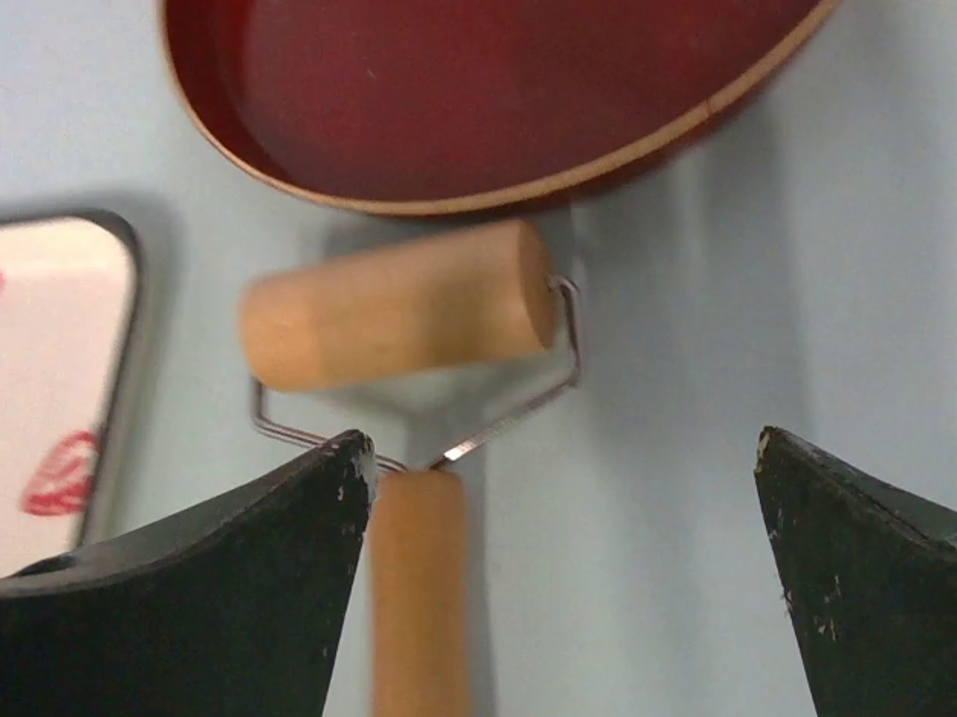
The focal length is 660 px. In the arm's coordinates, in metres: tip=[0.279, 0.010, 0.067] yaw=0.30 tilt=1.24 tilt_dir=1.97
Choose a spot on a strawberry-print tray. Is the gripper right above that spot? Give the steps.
Strawberry-print tray: pixel (26, 283)
Spot straight below the gripper: (610, 482)
Offset right in the image ≈ -0.256 m
Offset up in the image ≈ 0.095 m
Image right, in the arm's axes = (cos(yaw), sin(yaw)) = (cos(0.30), sin(0.30)) = (0.955, 0.296)
Image up, in the arm's axes = (-sin(yaw), cos(yaw)) = (-0.296, 0.955)
Move = offset right × image right + offset up × image up = -0.256 × (0.955, 0.296) + 0.095 × (-0.296, 0.955) = (-0.273, 0.015) m
Goal = tip + move = (0.279, 0.010) + (-0.273, 0.015) = (0.006, 0.025) m
Length of the move = √((-0.273)² + 0.015²) = 0.273 m
Lined up (within 0.02 m)? 0.273 ≥ 0.02, so no
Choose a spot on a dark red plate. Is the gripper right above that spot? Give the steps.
Dark red plate: pixel (395, 106)
Spot straight below the gripper: (610, 482)
Offset right in the image ≈ -0.080 m
Offset up in the image ≈ 0.147 m
Image right, in the arm's axes = (cos(yaw), sin(yaw)) = (cos(0.30), sin(0.30)) = (0.955, 0.296)
Image up, in the arm's axes = (-sin(yaw), cos(yaw)) = (-0.296, 0.955)
Move = offset right × image right + offset up × image up = -0.080 × (0.955, 0.296) + 0.147 × (-0.296, 0.955) = (-0.120, 0.117) m
Goal = tip + move = (0.279, 0.010) + (-0.120, 0.117) = (0.159, 0.127) m
Length of the move = √((-0.120)² + 0.117²) = 0.168 m
Lined up (within 0.02 m)? 0.168 ≥ 0.02, so no
